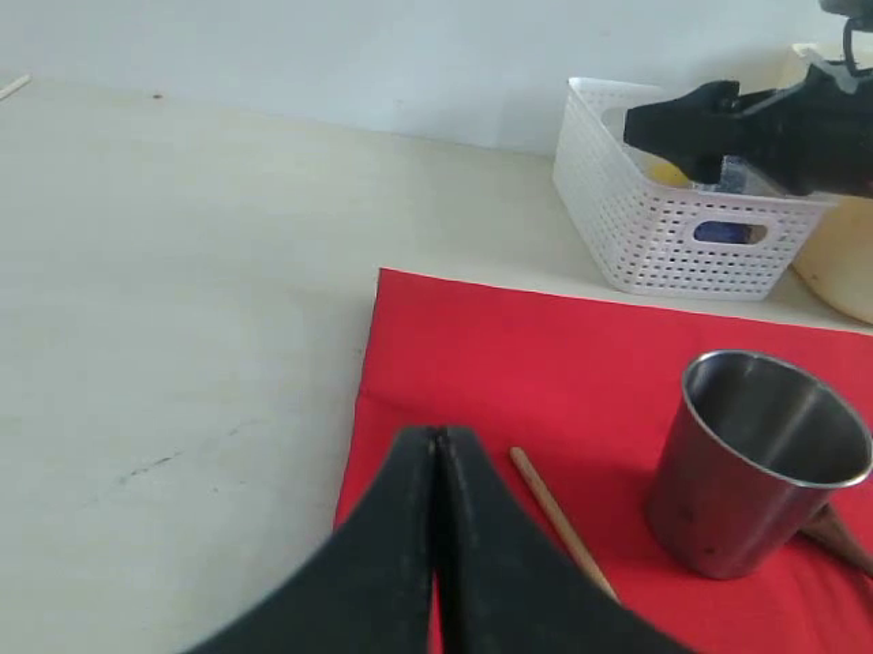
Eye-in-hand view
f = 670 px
the cloth located at (562, 378) left/right from fingers:
right: 7.3 cm
left or right from the jaws to the cup located at (765, 442):
right
the chopstick located at (568, 530) left-right relation to gripper:
right
the white basket located at (637, 224) lateral side relative to the gripper:
right
remaining stroke from the fingertips to the white basket located at (637, 224):
34.7 cm
depth at the chopstick located at (568, 530):
30.8 cm
